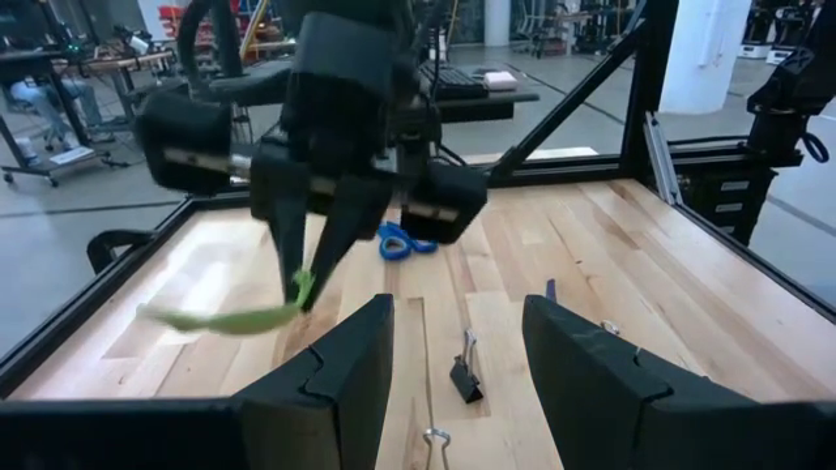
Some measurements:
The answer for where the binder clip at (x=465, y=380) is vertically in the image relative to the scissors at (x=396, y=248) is down.
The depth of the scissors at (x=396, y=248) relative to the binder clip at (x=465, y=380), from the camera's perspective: farther.
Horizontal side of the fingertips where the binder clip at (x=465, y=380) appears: right
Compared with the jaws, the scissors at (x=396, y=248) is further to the left in the image.
